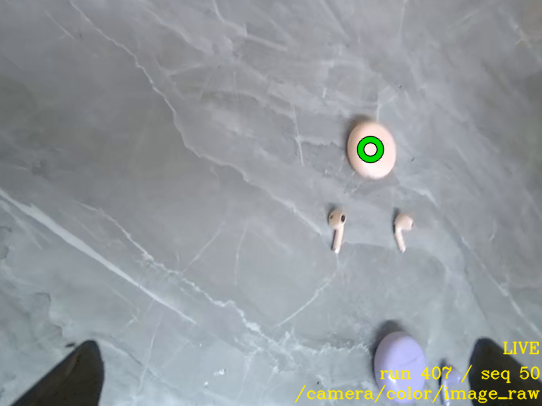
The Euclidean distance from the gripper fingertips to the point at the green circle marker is 25.7 centimeters.
